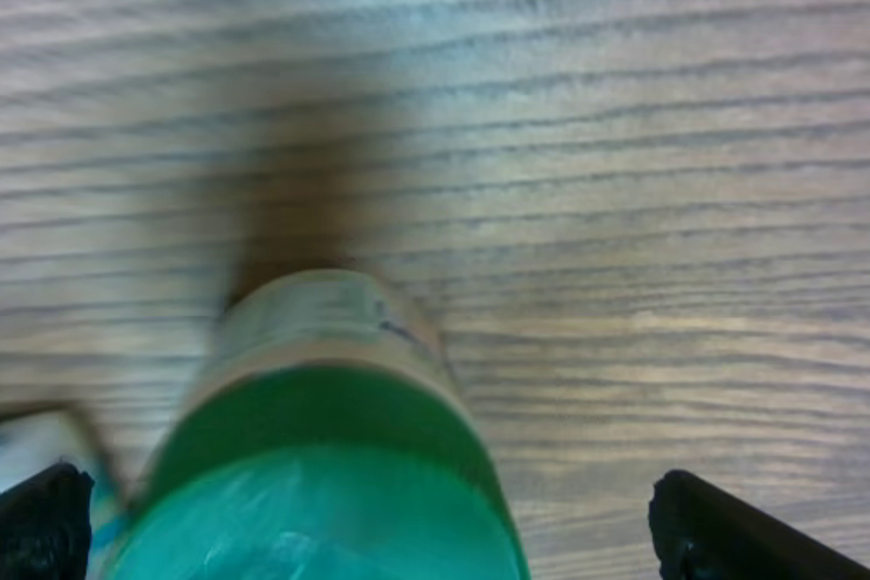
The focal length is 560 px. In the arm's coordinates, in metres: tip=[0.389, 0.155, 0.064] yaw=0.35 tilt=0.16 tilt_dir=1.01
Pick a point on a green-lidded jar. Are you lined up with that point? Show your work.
Green-lidded jar: pixel (323, 501)
Spot straight below the gripper: (356, 334)
Error right in the image ≈ -0.010 m
Error up in the image ≈ 0.015 m (as if seen from straight overhead; perspective puts the point's pixel below the landing spot)
Image right, in the arm's axes = (cos(yaw), sin(yaw)) = (cos(0.35), sin(0.35)) = (0.939, 0.343)
Image up, in the arm's axes = (-sin(yaw), cos(yaw)) = (-0.343, 0.939)
Move = error right × image right + error up × image up = -0.010 × (0.939, 0.343) + 0.015 × (-0.343, 0.939) = (-0.015, 0.011) m
Goal = tip + move = (0.389, 0.155) + (-0.015, 0.011) = (0.374, 0.166) m
Distance to move = √((-0.015)² + 0.011²) = 0.019 m
Lined up (within 0.02 m)? 0.019 < 0.02, so yes
